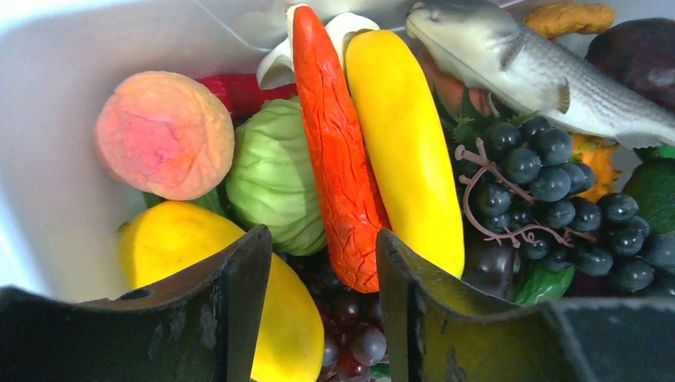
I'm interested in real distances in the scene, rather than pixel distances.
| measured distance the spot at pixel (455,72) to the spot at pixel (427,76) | 1.3 inches |
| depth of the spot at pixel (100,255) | 5.8 inches |
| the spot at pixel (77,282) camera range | 5.1 inches |
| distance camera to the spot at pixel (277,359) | 6.2 inches |
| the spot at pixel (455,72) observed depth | 7.8 inches |
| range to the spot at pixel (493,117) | 8.0 inches |
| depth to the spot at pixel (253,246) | 4.6 inches |
